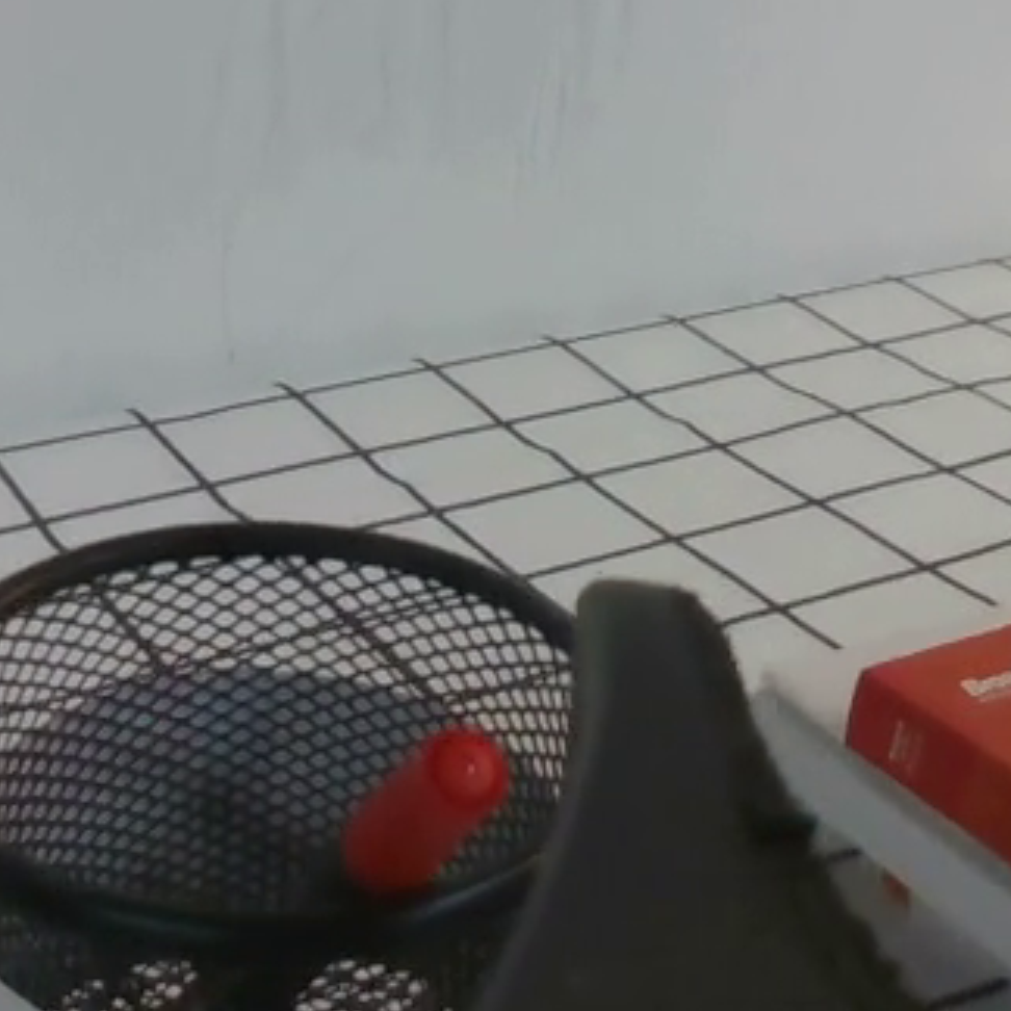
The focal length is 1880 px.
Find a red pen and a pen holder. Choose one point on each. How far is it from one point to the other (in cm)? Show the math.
Red pen: pixel (422, 803), depth ≈ 19.8 cm
Pen holder: pixel (232, 753), depth ≈ 28.0 cm
Gap across the image ≈ 2.7 cm
Depth gap = 28.0 − 19.8 = 8.2 cm
Total distance = √(gap across the image² + depth gap²) = √(2.7² + 8.2²) = 8.6 cm
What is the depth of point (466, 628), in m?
0.267
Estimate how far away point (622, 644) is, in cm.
9.7
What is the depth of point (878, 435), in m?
0.553
